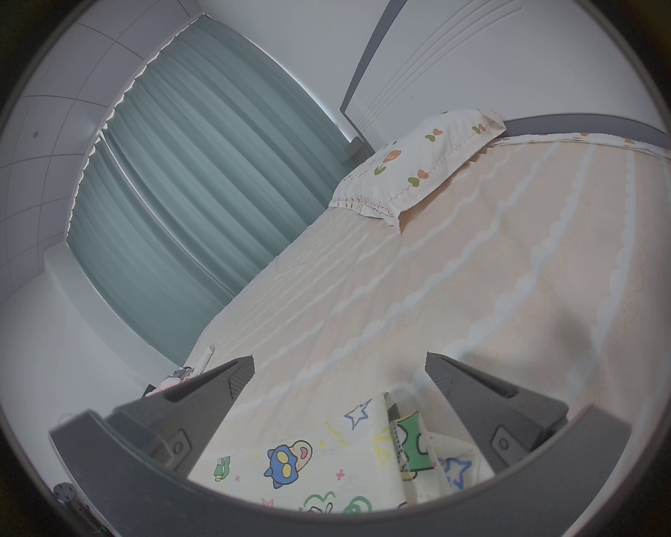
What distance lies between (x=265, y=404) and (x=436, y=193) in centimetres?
46.1

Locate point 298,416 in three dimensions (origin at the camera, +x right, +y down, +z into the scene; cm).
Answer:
(-4.1, 16.6, 16.8)

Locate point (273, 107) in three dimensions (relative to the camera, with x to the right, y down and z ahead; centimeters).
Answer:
(-48.0, -124.4, 106.7)

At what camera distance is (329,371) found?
193 millimetres

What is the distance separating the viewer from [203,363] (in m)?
0.572

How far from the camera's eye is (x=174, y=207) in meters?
1.191

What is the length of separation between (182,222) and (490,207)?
1894mm

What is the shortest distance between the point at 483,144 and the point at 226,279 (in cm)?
184.9

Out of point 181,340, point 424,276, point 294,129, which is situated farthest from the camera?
point 181,340

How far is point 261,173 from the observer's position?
1.258 metres

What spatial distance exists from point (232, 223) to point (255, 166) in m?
0.497

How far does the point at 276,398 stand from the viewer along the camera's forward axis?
0.211 metres

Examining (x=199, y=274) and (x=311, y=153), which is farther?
(x=199, y=274)

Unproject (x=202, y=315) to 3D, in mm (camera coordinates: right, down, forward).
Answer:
(-1384, 478, 1595)

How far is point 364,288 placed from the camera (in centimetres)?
26.3

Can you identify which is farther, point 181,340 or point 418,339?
point 181,340

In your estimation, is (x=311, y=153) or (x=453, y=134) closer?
(x=453, y=134)

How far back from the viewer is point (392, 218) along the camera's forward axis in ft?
1.059

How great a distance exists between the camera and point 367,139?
37.38 inches

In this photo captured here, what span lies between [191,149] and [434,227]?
1.778 m

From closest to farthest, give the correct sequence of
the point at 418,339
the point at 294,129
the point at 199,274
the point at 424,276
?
the point at 418,339 → the point at 424,276 → the point at 294,129 → the point at 199,274

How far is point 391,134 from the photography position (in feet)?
2.324

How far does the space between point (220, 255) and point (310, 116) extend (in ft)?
4.538
